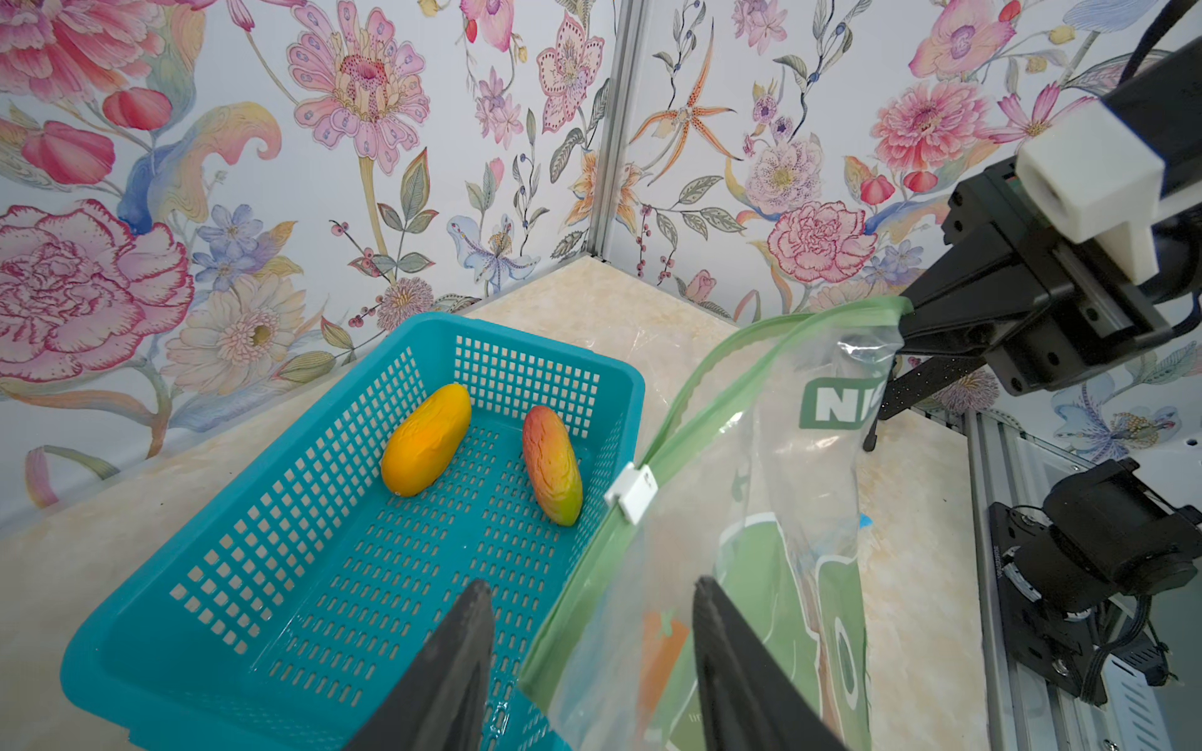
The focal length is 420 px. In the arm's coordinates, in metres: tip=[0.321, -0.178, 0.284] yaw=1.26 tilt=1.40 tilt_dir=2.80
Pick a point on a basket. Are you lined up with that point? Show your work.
Basket: pixel (521, 374)
Spot straight below the gripper: below the image
Gap right in the image ≈ -0.053 m
Gap up in the image ≈ 0.323 m
Image right, in the arm's axes = (cos(yaw), sin(yaw)) = (cos(1.26), sin(1.26)) = (0.306, 0.952)
Image up, in the arm's axes = (-sin(yaw), cos(yaw)) = (-0.952, 0.306)
Move = gap right × image right + gap up × image up = -0.053 × (0.306, 0.952) + 0.323 × (-0.952, 0.306) = (-0.324, 0.048) m
Goal = tip + move = (0.321, -0.178) + (-0.324, 0.048) = (-0.003, -0.130) m
Distance to move = √((-0.324)² + 0.048²) = 0.328 m
Lined up (within 0.02 m)? 0.328 ≥ 0.02, so no
